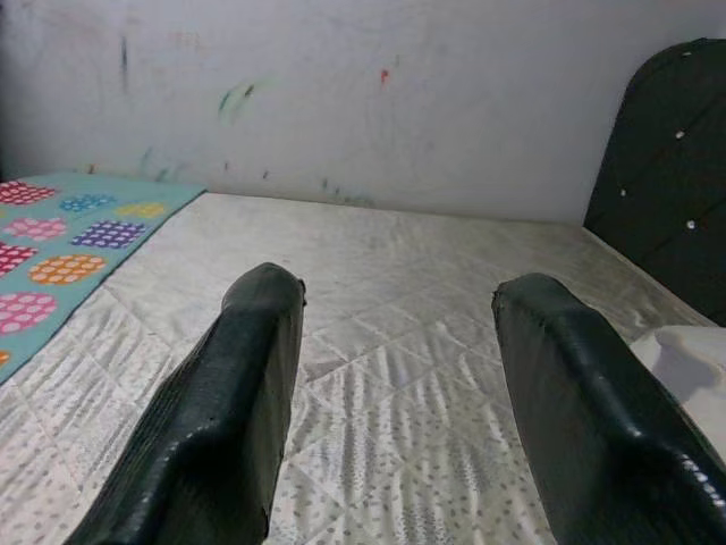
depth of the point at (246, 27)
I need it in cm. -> 122.6 cm.
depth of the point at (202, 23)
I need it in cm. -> 121.8 cm.
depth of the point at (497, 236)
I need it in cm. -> 130.4 cm.
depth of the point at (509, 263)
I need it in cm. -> 114.1 cm.
